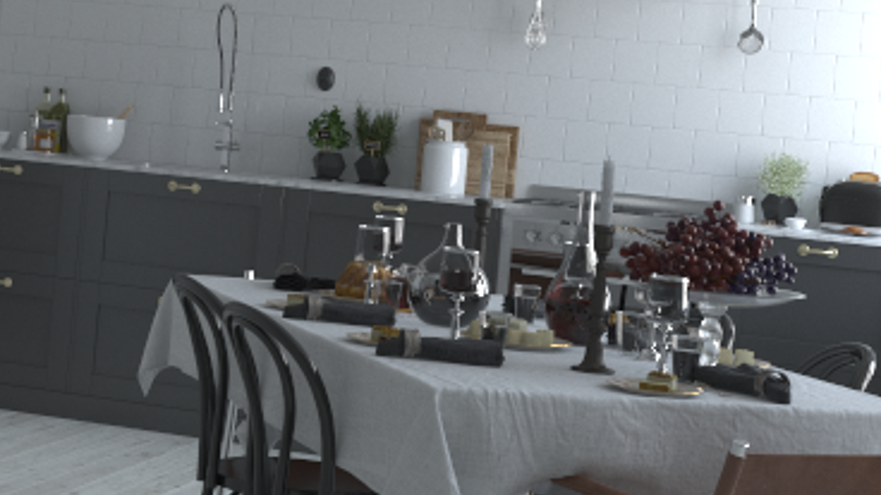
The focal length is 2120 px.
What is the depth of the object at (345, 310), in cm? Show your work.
Edge pixels: (285, 303), (395, 315)
True span ≈ 25.1 cm
Span in the image = √((395 - 285)² + (315 - 303)²) = 111 px
Distance from the camera = focal length × true span / span in the image = 2120 × 25.1 / 111 = 479.4 cm
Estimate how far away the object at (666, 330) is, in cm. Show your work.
Edge pixels: (668, 274), (663, 375)
True span ≈ 20.0 cm
Span in the image = √((668 - 663)² + (375 - 274)²) = 101 px
Distance from the camera = focal length × true span / span in the image = 2120 × 20.0 / 101 = 419.8 cm
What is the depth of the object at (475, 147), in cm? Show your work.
Edge pixels: (419, 156), (517, 156)
True span ≈ 39.3 cm
Span in the image = 517 - 419 = 98 px
Distance from the camera = focal length × true span / span in the image = 2120 × 39.3 / 98 = 850.2 cm
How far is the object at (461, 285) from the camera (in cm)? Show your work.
Edge pixels: (448, 244), (465, 333)
True span ≈ 19.3 cm
Span in the image = √((465 - 448)² + (333 - 244)²) = 91 px
Distance from the camera = focal length × true span / span in the image = 2120 × 19.3 / 91 = 449.6 cm
